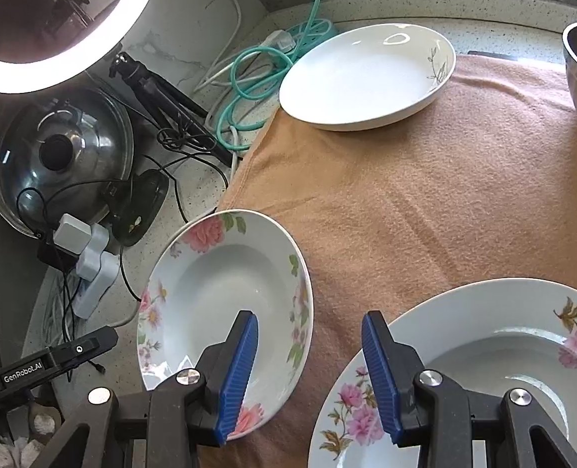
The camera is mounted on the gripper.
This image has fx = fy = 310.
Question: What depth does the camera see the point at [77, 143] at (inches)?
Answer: 17.4 inches or so.

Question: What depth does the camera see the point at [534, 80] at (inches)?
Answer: 7.5 inches or so.

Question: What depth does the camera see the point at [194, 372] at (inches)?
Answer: 3.1 inches or so.

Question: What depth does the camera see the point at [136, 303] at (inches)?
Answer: 14.6 inches or so.

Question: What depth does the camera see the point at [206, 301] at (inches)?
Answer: 10.3 inches or so.

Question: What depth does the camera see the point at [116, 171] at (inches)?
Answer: 19.8 inches or so.

